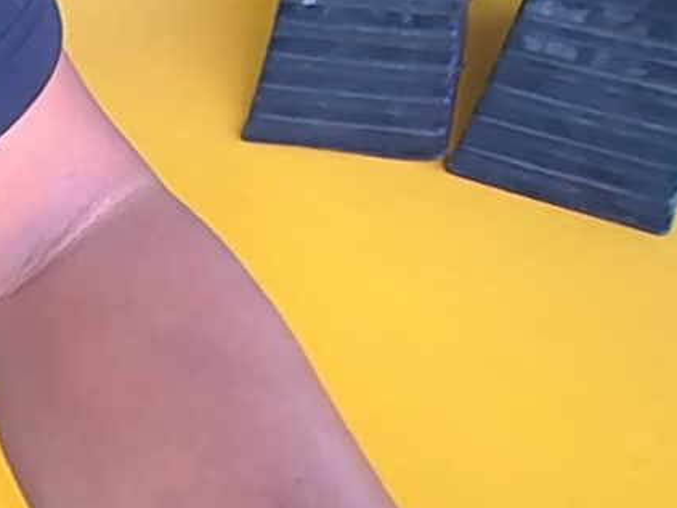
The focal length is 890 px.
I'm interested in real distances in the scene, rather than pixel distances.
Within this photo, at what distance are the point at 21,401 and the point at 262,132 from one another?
20.3 centimetres

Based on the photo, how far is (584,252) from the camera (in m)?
0.382

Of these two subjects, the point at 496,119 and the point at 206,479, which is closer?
the point at 206,479

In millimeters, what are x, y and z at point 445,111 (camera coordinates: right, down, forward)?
(51, -69, 428)

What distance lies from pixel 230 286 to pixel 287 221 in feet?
0.529

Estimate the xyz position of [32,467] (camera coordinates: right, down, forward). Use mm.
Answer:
(-88, 61, 258)

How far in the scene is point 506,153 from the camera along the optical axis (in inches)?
16.31

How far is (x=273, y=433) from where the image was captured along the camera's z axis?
242mm

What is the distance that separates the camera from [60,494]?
9.74 inches

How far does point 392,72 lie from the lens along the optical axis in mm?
438

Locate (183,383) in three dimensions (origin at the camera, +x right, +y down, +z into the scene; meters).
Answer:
(-0.042, 0.035, 0.243)

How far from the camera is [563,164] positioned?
0.408 meters

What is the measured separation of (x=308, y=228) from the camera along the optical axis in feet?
1.409

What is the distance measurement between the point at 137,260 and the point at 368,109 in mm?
198

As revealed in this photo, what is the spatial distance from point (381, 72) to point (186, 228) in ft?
0.611

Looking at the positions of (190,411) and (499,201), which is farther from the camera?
(499,201)

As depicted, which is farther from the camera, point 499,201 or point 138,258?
point 499,201

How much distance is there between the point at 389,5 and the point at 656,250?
0.588 feet

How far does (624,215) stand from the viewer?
1.282ft

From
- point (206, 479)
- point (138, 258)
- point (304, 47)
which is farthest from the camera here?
point (304, 47)

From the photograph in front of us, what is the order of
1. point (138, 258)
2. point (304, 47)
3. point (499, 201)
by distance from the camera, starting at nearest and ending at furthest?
1. point (138, 258)
2. point (499, 201)
3. point (304, 47)

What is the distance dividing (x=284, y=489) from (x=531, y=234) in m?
0.196

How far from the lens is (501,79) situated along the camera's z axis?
42.6cm
